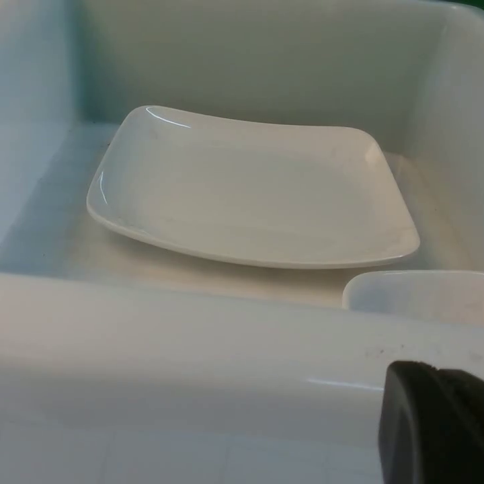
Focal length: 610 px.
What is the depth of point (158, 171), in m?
0.480
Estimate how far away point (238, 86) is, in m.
0.552
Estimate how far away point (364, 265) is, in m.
0.385
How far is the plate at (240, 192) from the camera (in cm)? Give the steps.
Actual size ~ 22.9 cm
Opposite edges: (95, 173), (406, 208)
Apparent size = sqrt((406 - 95)**2 + (208 - 173)**2) = 313 px
Distance = focal length * actual size / apparent size = 610 * 22.9 / 313 = 44.6 cm
